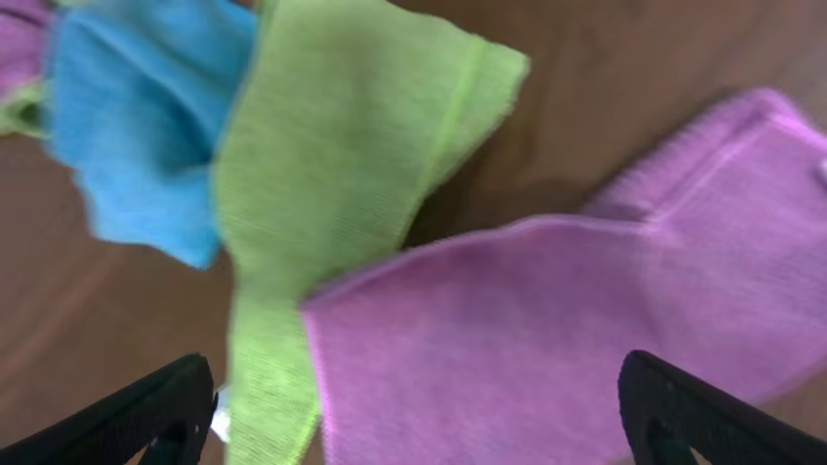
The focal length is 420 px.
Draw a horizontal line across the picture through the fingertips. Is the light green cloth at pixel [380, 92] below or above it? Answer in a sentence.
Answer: In the picture, the light green cloth at pixel [380, 92] is above the fingertips.
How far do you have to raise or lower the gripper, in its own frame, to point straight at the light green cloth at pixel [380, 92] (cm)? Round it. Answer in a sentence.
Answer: You'd move 5 cm up.
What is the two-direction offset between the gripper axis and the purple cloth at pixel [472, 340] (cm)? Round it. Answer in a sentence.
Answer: It's 3 cm right and 7 cm down.
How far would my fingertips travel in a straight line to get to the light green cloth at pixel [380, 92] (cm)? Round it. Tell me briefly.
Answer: Around 15 cm, I'd say.
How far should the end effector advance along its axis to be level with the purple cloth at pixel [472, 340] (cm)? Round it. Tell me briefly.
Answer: 10 cm more.
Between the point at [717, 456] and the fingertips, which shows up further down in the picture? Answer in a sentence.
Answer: In the picture, the point at [717, 456] appears further down.
